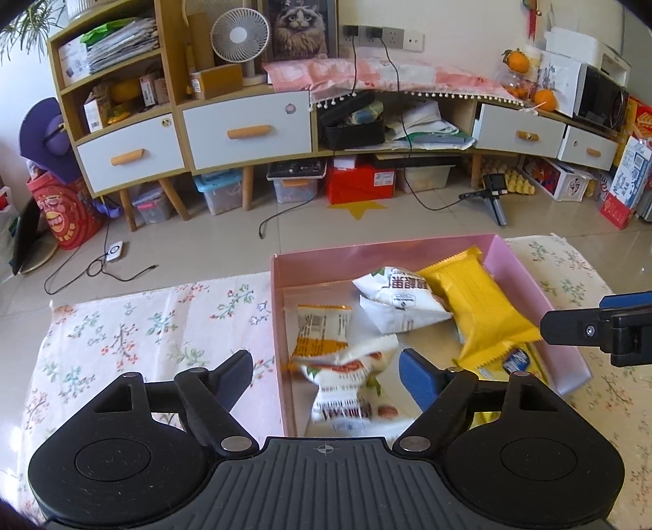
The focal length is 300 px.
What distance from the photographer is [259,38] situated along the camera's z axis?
660 mm

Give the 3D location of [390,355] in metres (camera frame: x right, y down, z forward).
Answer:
(0.044, 0.051, 0.206)

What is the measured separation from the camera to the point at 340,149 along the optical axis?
859mm

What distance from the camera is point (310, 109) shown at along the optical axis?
754 mm

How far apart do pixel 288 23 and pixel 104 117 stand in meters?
0.66

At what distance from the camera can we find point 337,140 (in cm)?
83.5

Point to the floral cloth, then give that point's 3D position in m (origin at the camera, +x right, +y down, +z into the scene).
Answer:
[143, 326], at (-0.196, 0.047, 0.280)

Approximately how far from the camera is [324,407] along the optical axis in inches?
6.97

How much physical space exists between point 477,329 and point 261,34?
0.92 m

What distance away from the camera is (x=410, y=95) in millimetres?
859

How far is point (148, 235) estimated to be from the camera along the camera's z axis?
92.5 centimetres

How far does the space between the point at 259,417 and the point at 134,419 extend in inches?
6.88

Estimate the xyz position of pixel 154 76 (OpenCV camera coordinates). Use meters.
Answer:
(-0.545, -0.648, 0.683)

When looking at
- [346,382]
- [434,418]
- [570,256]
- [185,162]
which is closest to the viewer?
[434,418]

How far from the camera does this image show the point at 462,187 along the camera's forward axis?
1071 mm

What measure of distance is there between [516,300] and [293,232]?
717 mm

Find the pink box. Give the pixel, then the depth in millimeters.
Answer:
(277, 326), 232 millimeters

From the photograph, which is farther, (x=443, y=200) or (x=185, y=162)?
(x=443, y=200)

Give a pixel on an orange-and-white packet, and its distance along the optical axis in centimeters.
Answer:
(322, 330), 25.8 centimeters

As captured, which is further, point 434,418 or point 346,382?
point 346,382
